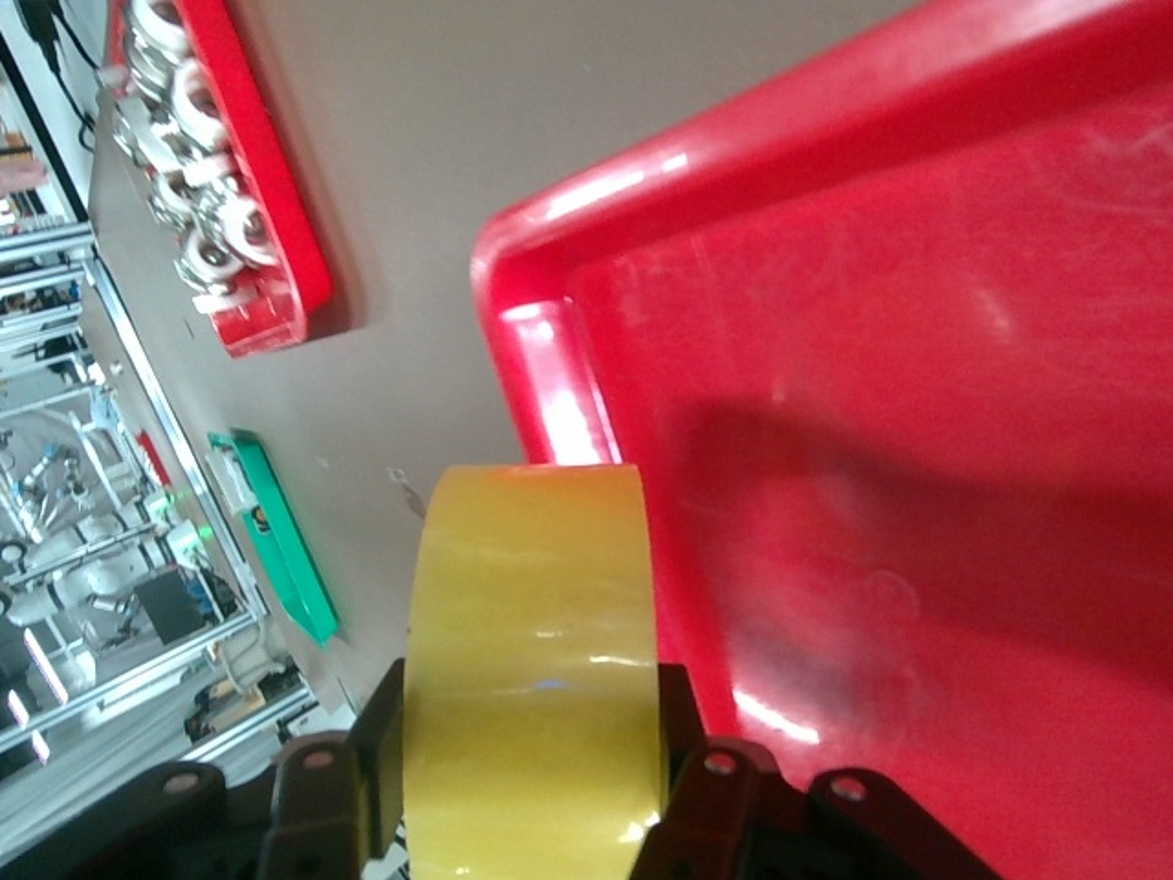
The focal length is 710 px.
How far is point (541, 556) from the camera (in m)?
0.138
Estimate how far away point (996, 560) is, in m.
0.174
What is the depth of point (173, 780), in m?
0.107
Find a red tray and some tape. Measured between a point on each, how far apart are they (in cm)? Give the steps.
Red tray: pixel (862, 307), depth ≈ 17.6 cm
Tape: pixel (532, 697), depth ≈ 12.4 cm
Gap in the image plane ≈ 11.0 cm
Depth gap = 17.6 - 12.4 = 5.2 cm
Straight-line distance = √(gap in the image plane² + depth gap²) = √(11.0² + 5.2²) = 12.2 cm
